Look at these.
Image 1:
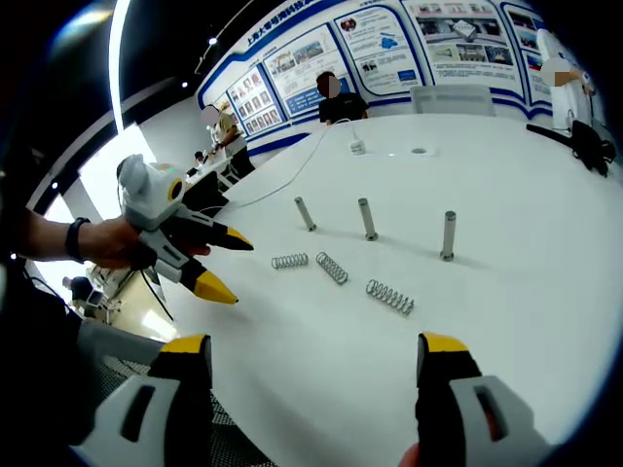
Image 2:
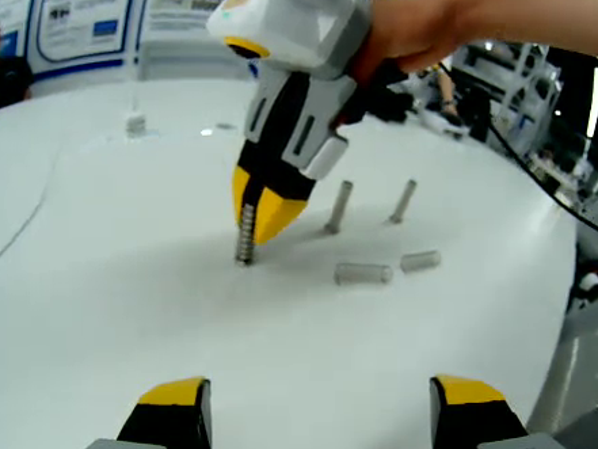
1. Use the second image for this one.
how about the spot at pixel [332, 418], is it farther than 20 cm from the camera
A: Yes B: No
B
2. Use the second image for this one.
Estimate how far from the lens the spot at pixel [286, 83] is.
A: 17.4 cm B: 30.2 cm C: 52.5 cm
A
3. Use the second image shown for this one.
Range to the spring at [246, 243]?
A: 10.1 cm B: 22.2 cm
B
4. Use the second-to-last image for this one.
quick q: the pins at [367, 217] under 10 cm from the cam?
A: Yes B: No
B
